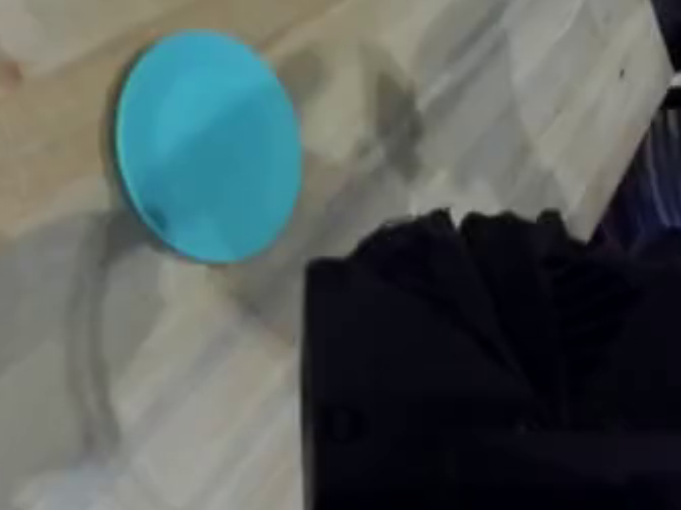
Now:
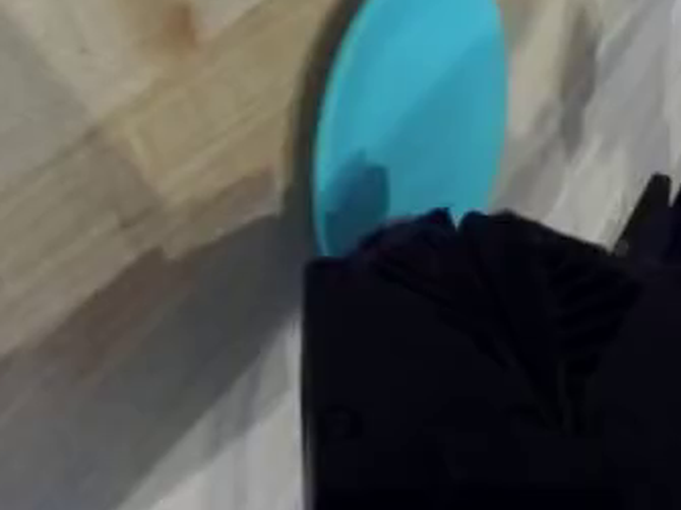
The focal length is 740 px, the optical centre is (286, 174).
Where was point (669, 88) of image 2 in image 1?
[537, 139]
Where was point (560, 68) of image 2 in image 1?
[371, 113]
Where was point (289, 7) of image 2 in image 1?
[90, 64]
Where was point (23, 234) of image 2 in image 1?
out of view
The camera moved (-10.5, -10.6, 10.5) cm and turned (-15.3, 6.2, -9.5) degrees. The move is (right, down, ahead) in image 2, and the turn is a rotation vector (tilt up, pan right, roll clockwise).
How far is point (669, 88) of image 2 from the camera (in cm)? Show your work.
Match in image 1: (537, 139)
Lens distortion: small
Corrected for the turn = (537, 139) rotated by (15.3, -6.2, 9.5) degrees = (478, -25)
Disparity in x = 478 - 669 = -191 px
Pixels from centre = 478 - 286 = 192 px
Depth = (focal length * move right - pixels from centre * move ahead) / disparity = (740 * (-10.5) - 192 * 10.5) / (-191) = (-7770 - 2016) / (-191) = -9786 / (-191) = 51.2 cm
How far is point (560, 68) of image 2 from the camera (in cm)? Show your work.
Match in image 1: (371, 113)
Lens distortion: small
Corrected for the turn = (371, 113) rotated by (15.3, -6.2, 9.5) degrees = (319, -84)
Disparity in x = 319 - 560 = -241 px
Pixels from centre = 319 - 286 = 33 px
Depth = (focal length * move right - pixels from centre * move ahead) / disparity = (740 * (-10.5) - 33 * 10.5) / (-241) = (-7770 - 346.5) / (-241) = -8116.5 / (-241) = 33.7 cm
